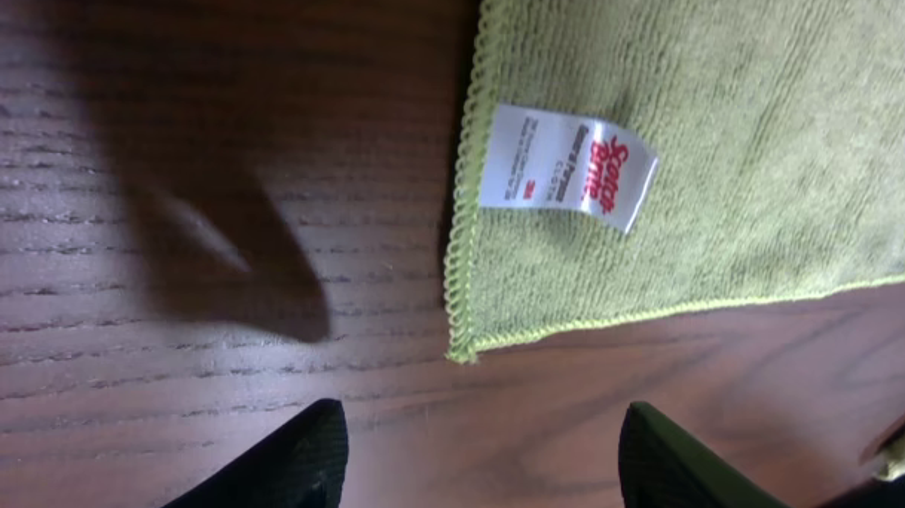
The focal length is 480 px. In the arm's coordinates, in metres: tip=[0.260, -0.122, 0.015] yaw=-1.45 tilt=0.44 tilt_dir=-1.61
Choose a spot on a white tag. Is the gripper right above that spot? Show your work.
White tag: at (569, 162)
Going straight down, the gripper lands at: (425, 339)
Gap right in the picture: about 0.032 m
Gap up in the picture: about 0.043 m
Picture right, in the arm's axes = (cos(yaw), sin(yaw)) = (cos(-1.45), sin(-1.45)) = (0.121, -0.993)
Picture up, in the arm's axes = (-sin(yaw), cos(yaw)) = (0.993, 0.121)
Move = gap right * picture right + gap up * picture up = 0.032 * (0.121, -0.993) + 0.043 * (0.993, 0.121) = (0.047, -0.027) m
Target = tip + move = (0.260, -0.122) + (0.047, -0.027) = (0.307, -0.149) m
Distance to move = sqrt(0.047^2 + (-0.027)^2) = 0.054 m
Lined up (within 0.02 m)? 0.054 >= 0.02, so no
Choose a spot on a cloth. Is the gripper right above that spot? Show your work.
Cloth: at (777, 83)
Going straight down, the gripper lands at: (425, 339)
Gap right in the picture: about 0.097 m
Gap up in the picture: about 0.055 m
Picture right, in the arm's axes = (cos(yaw), sin(yaw)) = (cos(-1.45), sin(-1.45)) = (0.121, -0.993)
Picture up, in the arm's axes = (-sin(yaw), cos(yaw)) = (0.993, 0.121)
Move = gap right * picture right + gap up * picture up = 0.097 * (0.121, -0.993) + 0.055 * (0.993, 0.121) = (0.066, -0.090) m
Target = tip + move = (0.260, -0.122) + (0.066, -0.090) = (0.326, -0.212) m
Distance to move = sqrt(0.066^2 + (-0.090)^2) = 0.112 m
Lined up (within 0.02 m)? 0.112 >= 0.02, so no
